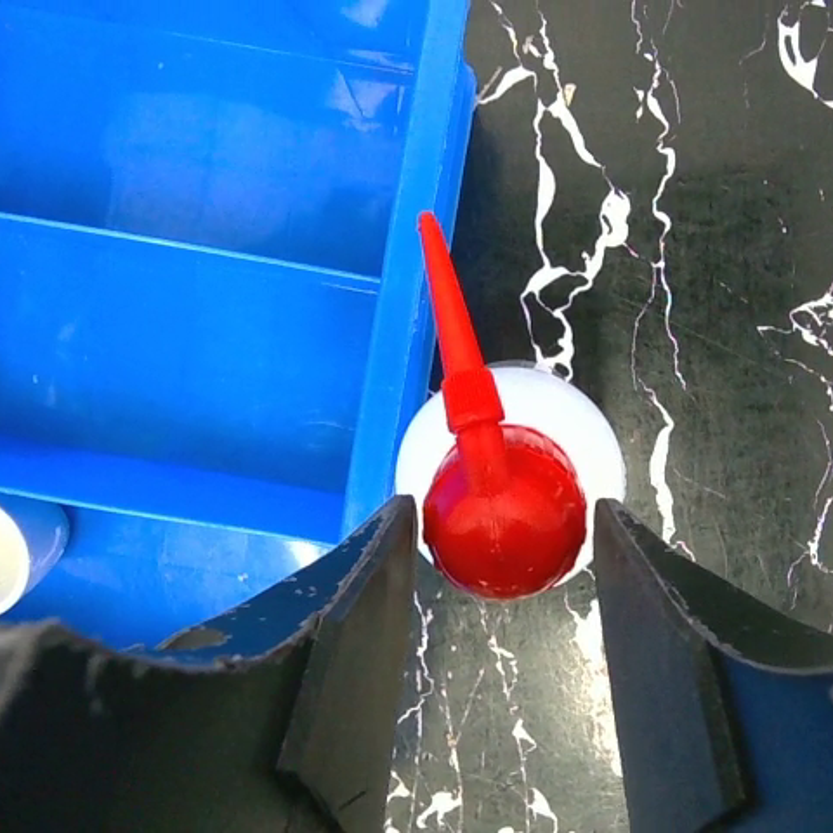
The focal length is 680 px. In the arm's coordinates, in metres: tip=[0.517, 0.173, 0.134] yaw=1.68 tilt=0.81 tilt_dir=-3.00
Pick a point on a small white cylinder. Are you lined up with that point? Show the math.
Small white cylinder: at (9, 538)
Going straight down, the gripper lands at: (503, 512)
Gap right in the picture ≈ -0.177 m
Gap up in the picture ≈ -0.023 m
Picture right, in the arm's axes = (cos(yaw), sin(yaw)) = (cos(1.68), sin(1.68)) = (-0.109, 0.994)
Picture up, in the arm's axes = (-sin(yaw), cos(yaw)) = (-0.994, -0.109)
Move = gap right * picture right + gap up * picture up = -0.177 * (-0.109, 0.994) + (-0.023) * (-0.994, -0.109) = (0.042, -0.173) m
Target = tip + move = (0.517, 0.173) + (0.042, -0.173) = (0.559, 0.000) m
Distance to move = sqrt(0.042^2 + (-0.173)^2) = 0.178 m
Lined up (within 0.02 m)? 0.178 >= 0.02, so no
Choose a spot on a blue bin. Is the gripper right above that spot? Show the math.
Blue bin: at (195, 181)
Going straight down, the gripper lands at: (503, 512)
Gap right in the picture ≈ -0.123 m
Gap up in the picture ≈ 0.106 m
Picture right, in the arm's axes = (cos(yaw), sin(yaw)) = (cos(1.68), sin(1.68)) = (-0.109, 0.994)
Picture up, in the arm's axes = (-sin(yaw), cos(yaw)) = (-0.994, -0.109)
Move = gap right * picture right + gap up * picture up = -0.123 * (-0.109, 0.994) + 0.106 * (-0.994, -0.109) = (-0.092, -0.134) m
Target = tip + move = (0.517, 0.173) + (-0.092, -0.134) = (0.425, 0.039) m
Distance to move = sqrt((-0.092)^2 + (-0.134)^2) = 0.163 m
Lined up (within 0.02 m)? 0.163 >= 0.02, so no
